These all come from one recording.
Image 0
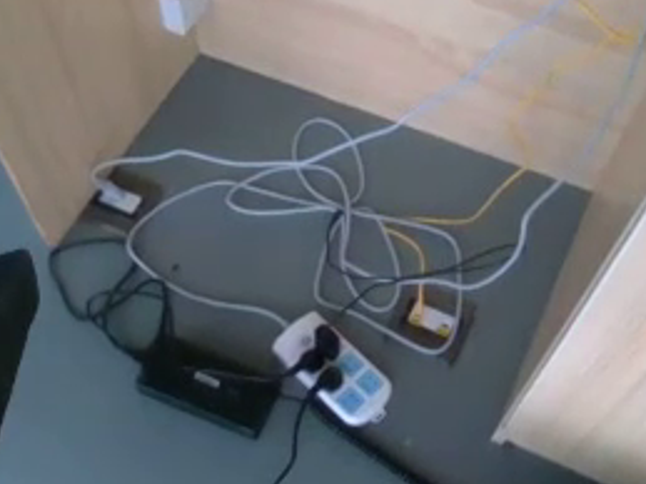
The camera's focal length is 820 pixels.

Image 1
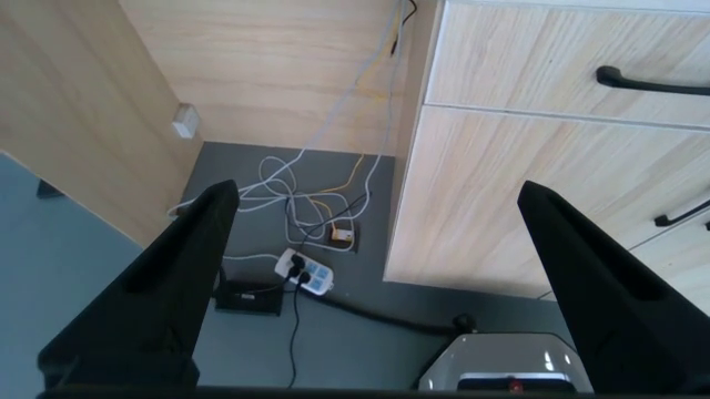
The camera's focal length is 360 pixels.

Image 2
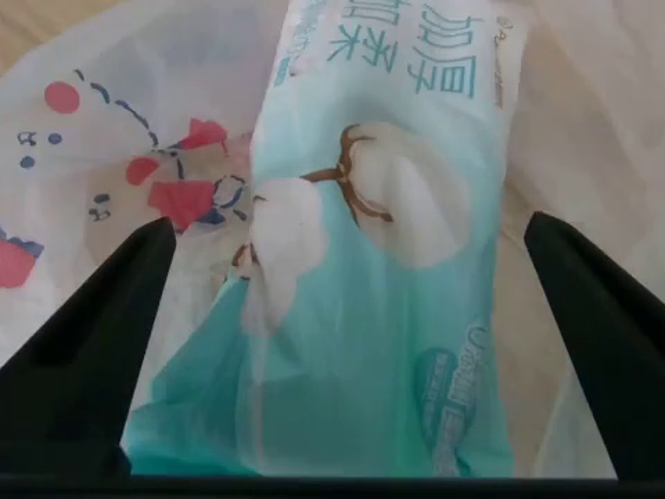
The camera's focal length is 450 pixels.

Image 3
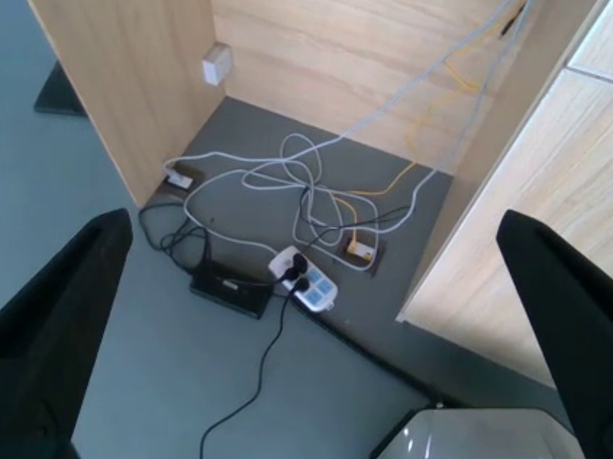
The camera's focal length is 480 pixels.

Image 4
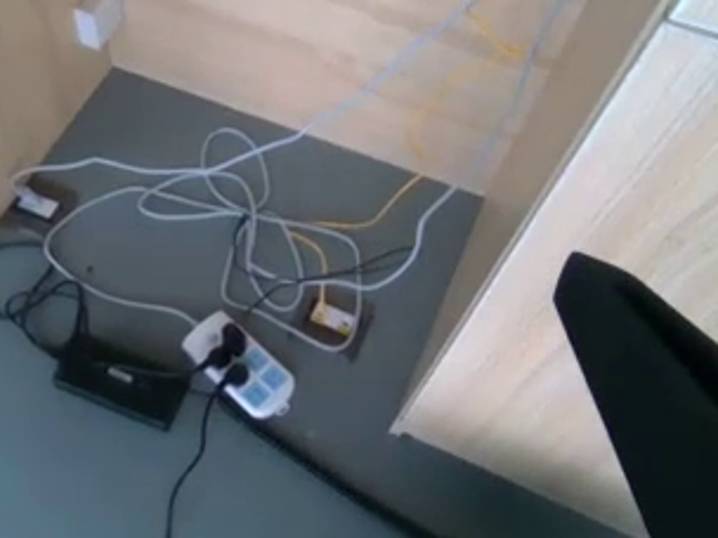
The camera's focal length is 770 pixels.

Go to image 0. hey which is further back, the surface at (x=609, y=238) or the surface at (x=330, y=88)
The surface at (x=330, y=88), it's more distant.
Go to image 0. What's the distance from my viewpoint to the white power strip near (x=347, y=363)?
The camera is 1.11 m from the white power strip near (x=347, y=363).
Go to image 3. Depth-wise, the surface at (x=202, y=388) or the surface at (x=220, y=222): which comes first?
That would be the surface at (x=202, y=388).
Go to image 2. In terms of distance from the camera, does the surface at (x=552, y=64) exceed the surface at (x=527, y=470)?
Yes
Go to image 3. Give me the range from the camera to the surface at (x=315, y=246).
1.17 m from the camera.
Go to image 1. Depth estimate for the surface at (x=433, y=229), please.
Somewhere near 0.71 m.
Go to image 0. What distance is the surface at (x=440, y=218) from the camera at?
Somewhere near 1.23 m.
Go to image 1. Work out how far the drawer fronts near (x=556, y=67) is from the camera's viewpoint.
I'd estimate 0.36 m.
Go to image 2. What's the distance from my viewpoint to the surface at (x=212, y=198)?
Roughly 0.19 m.
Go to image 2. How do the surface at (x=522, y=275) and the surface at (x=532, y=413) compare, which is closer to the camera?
Going with the surface at (x=532, y=413).
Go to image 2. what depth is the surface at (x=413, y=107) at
Approximately 0.13 m.
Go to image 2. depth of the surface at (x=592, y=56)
Roughly 0.19 m from the viewpoint.
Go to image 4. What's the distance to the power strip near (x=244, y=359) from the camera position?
1.11 m, roughly.
